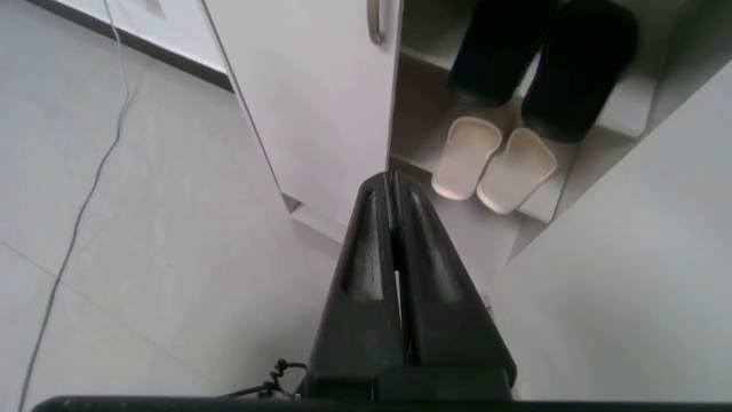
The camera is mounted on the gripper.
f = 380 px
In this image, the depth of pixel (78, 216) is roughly 1130mm.
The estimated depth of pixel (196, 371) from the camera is 931mm.
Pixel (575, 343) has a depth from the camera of 504mm.
